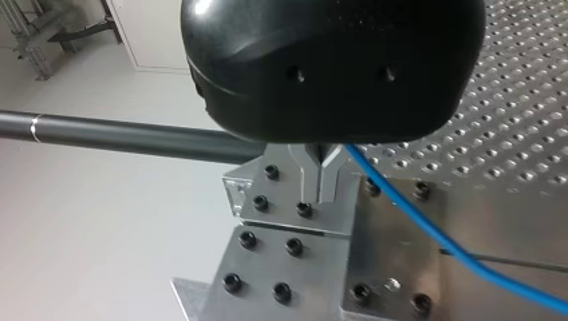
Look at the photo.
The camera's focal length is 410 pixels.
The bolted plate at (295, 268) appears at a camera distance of 239 mm.
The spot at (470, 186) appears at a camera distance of 270 mm.
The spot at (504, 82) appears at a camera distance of 348 mm.
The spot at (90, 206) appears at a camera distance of 1287 mm.
